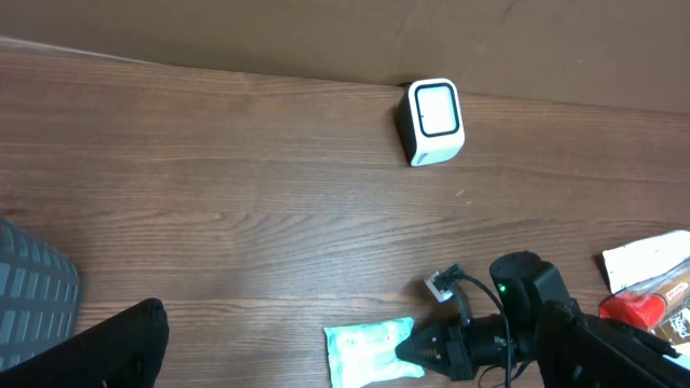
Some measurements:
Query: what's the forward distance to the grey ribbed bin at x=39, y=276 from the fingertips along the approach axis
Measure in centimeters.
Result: approximately 20 centimeters
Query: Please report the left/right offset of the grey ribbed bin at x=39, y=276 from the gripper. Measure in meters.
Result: left: 0.30 meters
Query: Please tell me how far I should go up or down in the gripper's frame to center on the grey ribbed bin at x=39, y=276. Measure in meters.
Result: down: 0.15 meters
